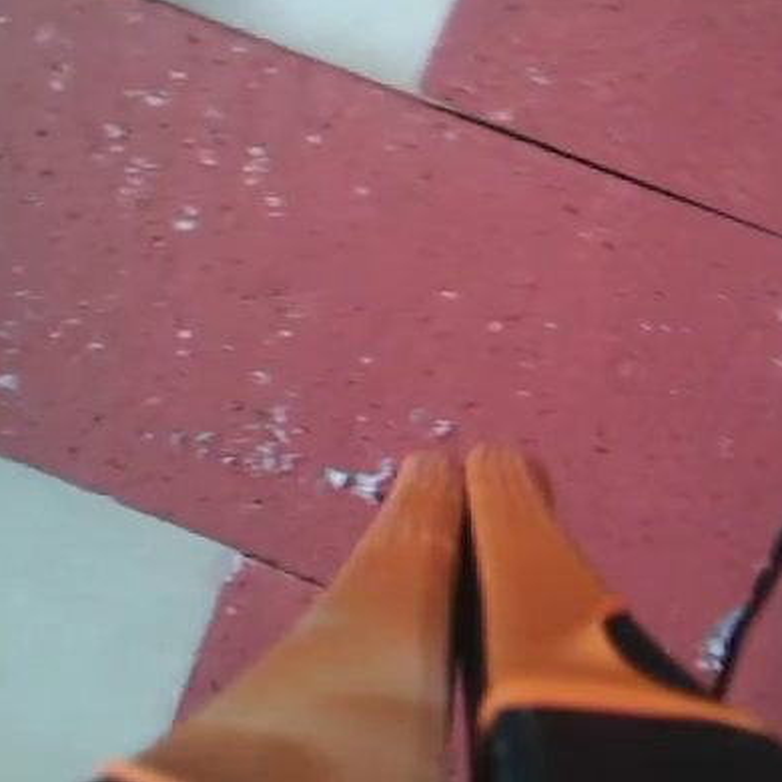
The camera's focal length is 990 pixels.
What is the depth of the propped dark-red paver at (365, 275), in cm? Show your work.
Actual span ≈ 12.0 cm
Endpoints: (258, 555), (430, 108)
Span in pixels = √((430 - 258)² + (555 - 108)²) = 479 px
Depth = focal length · actual span / span in pixels = 990 · 12.0 / 479 = 24.8 cm
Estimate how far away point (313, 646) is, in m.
0.075
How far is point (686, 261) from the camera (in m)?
0.231
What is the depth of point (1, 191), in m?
0.247
